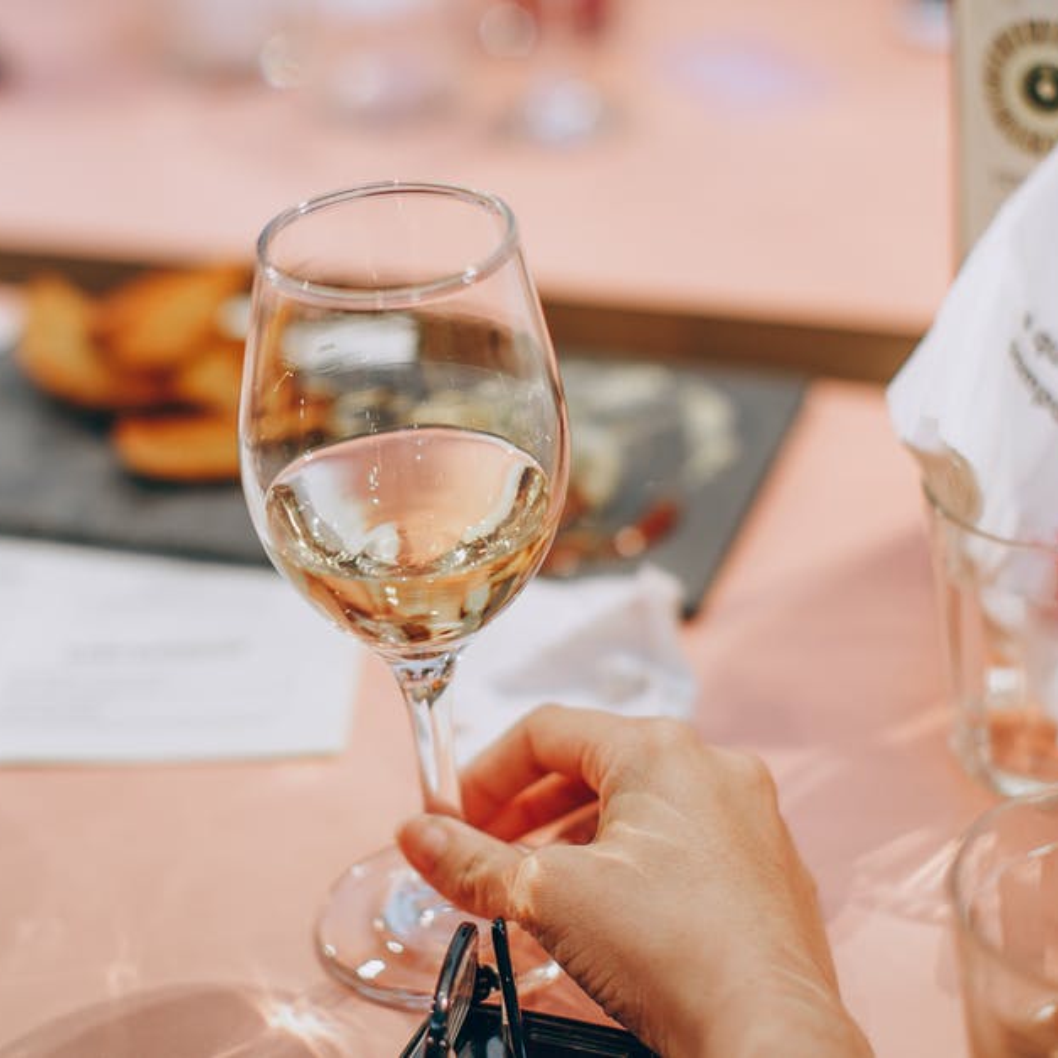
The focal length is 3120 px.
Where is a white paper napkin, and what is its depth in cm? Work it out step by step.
Position in the image: (576, 655)
Opposite edges: (454, 694), (679, 623)
Apparent span = √((679 - 454)² + (694 - 623)²) = 236 px
Actual span ≈ 6.7 cm
Depth = focal length × actual span / apparent span = 3120 × 6.7 / 236 = 88.6 cm
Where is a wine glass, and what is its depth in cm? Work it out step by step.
Position in the image: (404, 481)
Opposite edges: (397, 183), (409, 1004)
Apparent span = √((409 - 397)² + (1004 - 183)²) = 821 px
Actual span ≈ 20.3 cm
Depth = focal length × actual span / apparent span = 3120 × 20.3 / 821 = 77.1 cm
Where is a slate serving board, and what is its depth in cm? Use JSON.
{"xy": [117, 510], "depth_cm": 101.4}
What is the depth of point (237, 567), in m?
0.991
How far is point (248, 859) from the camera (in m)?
0.855
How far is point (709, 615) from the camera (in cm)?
94.2
